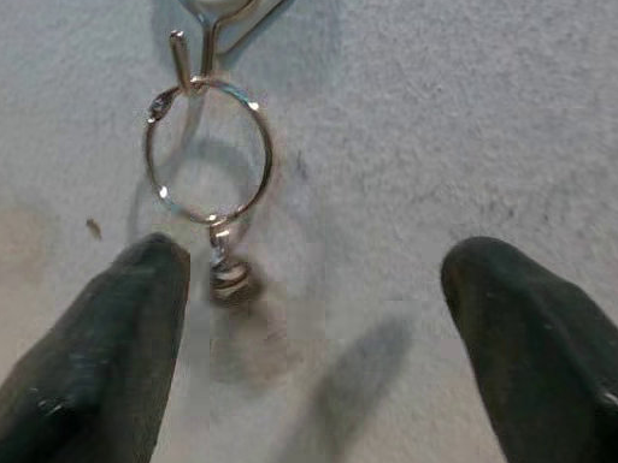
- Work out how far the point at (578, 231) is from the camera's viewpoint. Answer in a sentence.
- The point at (578, 231) lies at roughly 0.111 m from the camera.
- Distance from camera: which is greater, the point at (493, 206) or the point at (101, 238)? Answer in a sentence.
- Given the point at (493, 206) and the point at (101, 238), the farther one from the lens is the point at (101, 238).
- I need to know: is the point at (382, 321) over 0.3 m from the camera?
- no
